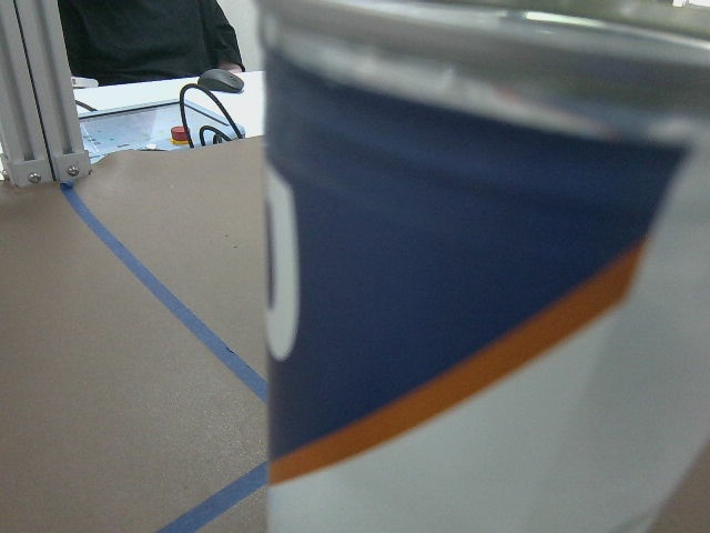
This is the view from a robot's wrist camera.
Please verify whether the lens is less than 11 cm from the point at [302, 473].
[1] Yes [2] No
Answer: [2] No
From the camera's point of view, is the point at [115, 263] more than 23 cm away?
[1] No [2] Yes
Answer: [2] Yes
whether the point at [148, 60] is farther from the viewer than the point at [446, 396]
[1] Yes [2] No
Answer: [1] Yes
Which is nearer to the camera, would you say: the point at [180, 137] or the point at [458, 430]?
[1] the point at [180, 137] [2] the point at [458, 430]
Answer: [2] the point at [458, 430]
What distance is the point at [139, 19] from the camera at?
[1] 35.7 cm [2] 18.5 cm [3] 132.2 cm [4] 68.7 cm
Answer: [3] 132.2 cm
